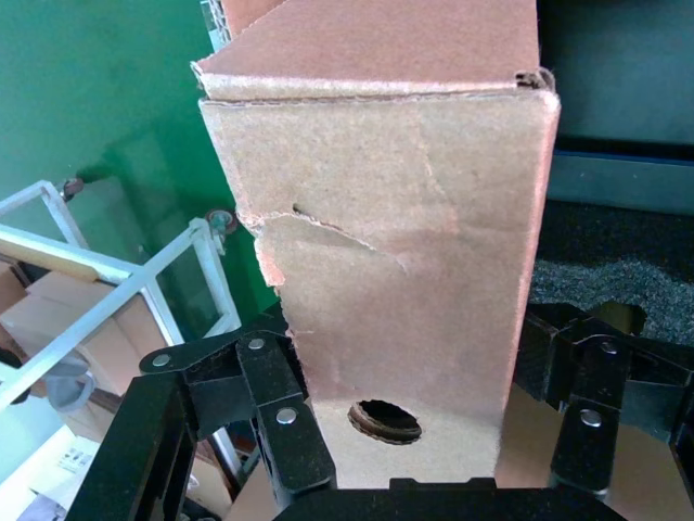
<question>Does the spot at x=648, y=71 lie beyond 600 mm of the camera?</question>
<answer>No.</answer>
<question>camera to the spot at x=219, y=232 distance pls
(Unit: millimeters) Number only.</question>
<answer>1492</answer>
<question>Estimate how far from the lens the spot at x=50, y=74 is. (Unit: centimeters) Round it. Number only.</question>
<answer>157</answer>
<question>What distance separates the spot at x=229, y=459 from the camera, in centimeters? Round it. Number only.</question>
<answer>183</answer>
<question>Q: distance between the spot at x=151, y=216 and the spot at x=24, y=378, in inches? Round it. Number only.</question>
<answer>36</answer>
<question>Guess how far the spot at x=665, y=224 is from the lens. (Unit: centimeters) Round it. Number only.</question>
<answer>31</answer>
